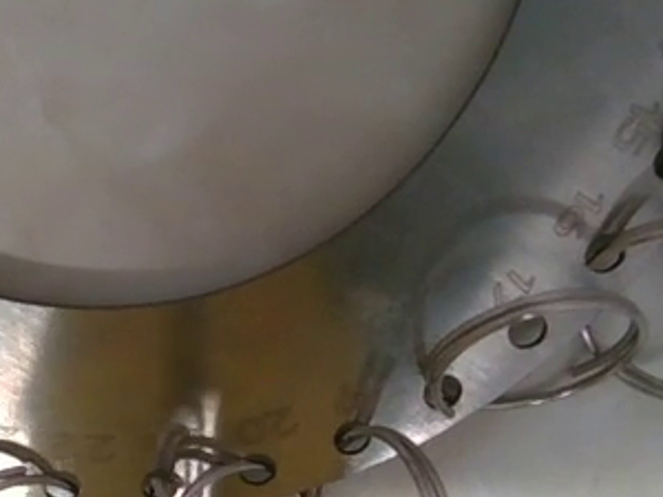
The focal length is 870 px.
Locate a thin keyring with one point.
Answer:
[67, 480]

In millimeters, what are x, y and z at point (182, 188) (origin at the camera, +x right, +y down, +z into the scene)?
(-16, -6, 93)

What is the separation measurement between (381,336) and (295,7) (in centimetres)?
3.7

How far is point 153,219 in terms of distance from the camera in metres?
0.09

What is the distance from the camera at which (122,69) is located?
3.49 inches

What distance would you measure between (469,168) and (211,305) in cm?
3.2

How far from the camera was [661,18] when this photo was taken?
96 millimetres

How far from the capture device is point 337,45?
0.300ft

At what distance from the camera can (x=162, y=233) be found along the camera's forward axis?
94 millimetres

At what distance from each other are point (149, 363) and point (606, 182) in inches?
2.13

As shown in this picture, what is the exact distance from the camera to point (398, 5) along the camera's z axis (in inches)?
3.60

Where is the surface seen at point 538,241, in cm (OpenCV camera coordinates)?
(2.2, -0.1, 10.1)

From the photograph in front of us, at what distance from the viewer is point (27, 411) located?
97 millimetres

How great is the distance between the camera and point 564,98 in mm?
97

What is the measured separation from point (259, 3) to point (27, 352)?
46mm
